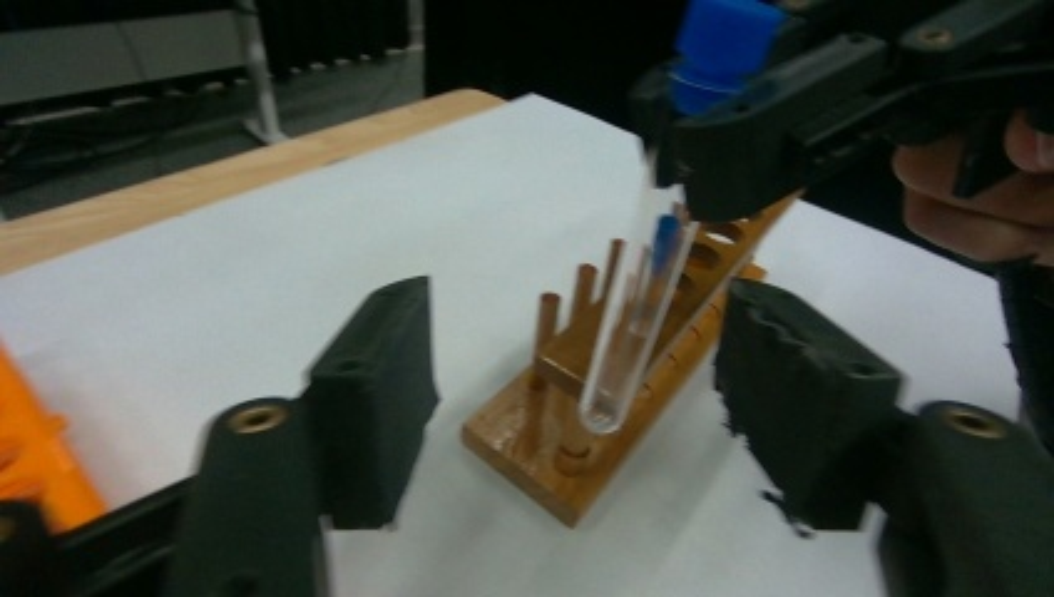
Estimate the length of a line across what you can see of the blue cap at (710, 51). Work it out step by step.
Real size ≈ 1.5 cm
Endpoints: (680, 37), (752, 71)
Size in pixels = √((752 - 680)² + (71 - 37)²) = 80 px
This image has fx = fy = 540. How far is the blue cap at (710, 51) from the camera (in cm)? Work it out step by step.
Depth = focal length × real size / size in pixels = 540 × 1.5 / 80 = 10.1 cm
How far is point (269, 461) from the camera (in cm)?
5.9
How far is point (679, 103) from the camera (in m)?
0.11
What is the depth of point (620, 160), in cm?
52.6
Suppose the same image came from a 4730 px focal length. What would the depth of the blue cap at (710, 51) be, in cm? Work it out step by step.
Depth = focal length × real size / size in pixels = 4730 × 1.5 / 80 = 88.7 cm
